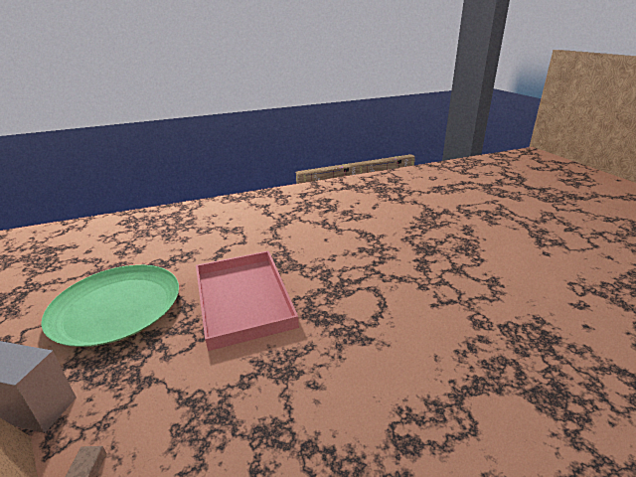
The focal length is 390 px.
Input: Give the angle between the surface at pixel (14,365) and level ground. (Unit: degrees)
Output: 0°.
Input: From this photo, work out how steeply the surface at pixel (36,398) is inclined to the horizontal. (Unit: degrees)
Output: 90°.
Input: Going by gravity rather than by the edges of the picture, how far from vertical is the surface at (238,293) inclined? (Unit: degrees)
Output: 90°.
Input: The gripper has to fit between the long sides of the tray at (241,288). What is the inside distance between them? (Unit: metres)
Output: 0.119 meters.
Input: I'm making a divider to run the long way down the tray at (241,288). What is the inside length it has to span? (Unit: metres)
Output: 0.178 meters.
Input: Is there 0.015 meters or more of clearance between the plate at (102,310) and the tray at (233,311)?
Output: Yes.
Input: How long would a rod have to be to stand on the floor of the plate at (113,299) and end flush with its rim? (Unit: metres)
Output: 0.016 meters.
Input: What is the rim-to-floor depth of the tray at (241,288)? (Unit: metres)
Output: 0.018 meters.
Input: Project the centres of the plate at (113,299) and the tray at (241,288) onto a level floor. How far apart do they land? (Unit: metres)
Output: 0.191 meters.
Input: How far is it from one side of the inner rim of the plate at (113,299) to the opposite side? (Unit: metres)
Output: 0.186 meters.
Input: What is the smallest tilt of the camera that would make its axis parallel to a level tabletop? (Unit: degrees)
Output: 30°.
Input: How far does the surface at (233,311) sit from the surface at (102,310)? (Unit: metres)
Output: 0.200 meters.
